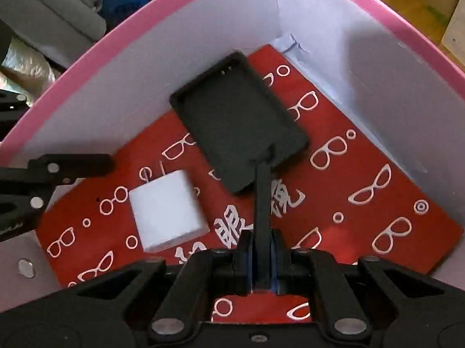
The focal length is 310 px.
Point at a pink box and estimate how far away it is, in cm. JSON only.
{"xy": [415, 104], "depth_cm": 14.8}
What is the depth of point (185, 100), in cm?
21.8
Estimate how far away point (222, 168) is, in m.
0.198
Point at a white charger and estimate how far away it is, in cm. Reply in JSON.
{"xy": [167, 212], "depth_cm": 19.0}
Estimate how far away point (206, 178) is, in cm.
20.9
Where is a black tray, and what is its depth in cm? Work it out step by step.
Location: (226, 108)
Edge pixels: (200, 147), (275, 96)
Size in pixels = √((275 - 200)² + (147 - 96)²) = 91 px
Actual size ≈ 6.1 cm
Depth = focal length · actual size / size in pixels = 310 · 6.1 / 91 = 20.8 cm
